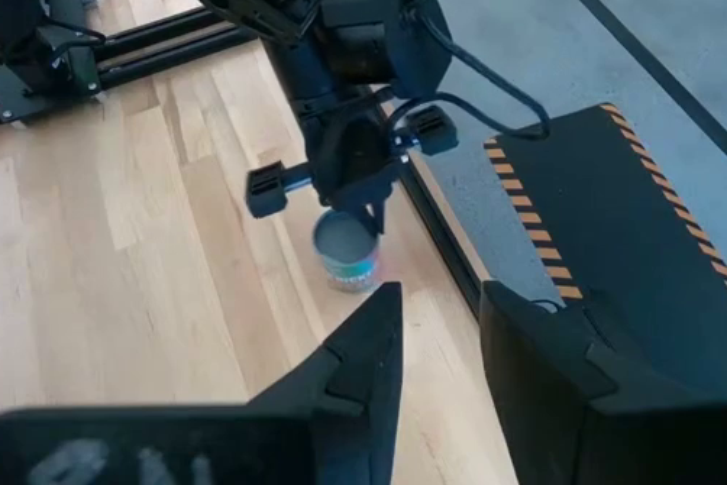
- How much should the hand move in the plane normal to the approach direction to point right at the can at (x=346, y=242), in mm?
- Left 59 mm, down 114 mm
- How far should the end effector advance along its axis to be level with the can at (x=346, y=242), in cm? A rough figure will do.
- About 31 cm
